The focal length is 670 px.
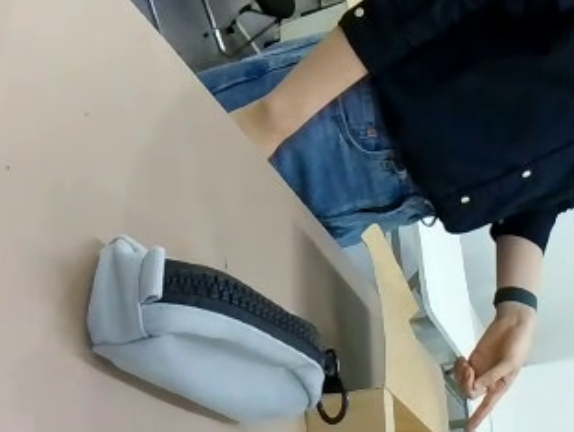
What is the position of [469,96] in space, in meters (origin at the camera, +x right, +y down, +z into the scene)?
(0.222, -0.149, 0.792)

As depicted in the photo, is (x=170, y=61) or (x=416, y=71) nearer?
(x=170, y=61)

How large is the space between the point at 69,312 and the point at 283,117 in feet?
1.528

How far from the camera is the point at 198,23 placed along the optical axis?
2.635 metres

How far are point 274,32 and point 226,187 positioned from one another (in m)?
2.501

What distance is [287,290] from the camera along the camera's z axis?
2.259ft

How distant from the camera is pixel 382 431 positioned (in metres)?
0.607

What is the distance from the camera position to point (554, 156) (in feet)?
2.642

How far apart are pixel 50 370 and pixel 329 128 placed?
0.589m

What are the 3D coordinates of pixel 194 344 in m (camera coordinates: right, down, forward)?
(-0.055, 0.076, 0.392)

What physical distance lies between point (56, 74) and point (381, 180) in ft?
1.787

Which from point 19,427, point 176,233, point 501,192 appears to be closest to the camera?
point 19,427

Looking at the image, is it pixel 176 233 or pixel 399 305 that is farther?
pixel 399 305

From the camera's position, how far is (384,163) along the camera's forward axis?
87.5 cm

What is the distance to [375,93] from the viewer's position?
844 mm

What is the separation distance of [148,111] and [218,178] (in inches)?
4.25

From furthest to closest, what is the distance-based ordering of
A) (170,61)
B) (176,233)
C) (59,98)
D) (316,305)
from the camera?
(316,305), (170,61), (176,233), (59,98)

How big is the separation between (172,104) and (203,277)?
0.230 m

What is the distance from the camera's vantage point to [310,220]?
2.633 ft

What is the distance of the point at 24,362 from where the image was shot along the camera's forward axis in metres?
0.337

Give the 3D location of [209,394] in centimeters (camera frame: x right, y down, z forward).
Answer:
(-5.1, 11.7, 42.9)

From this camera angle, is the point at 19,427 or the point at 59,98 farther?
the point at 59,98

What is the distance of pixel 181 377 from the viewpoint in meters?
0.405
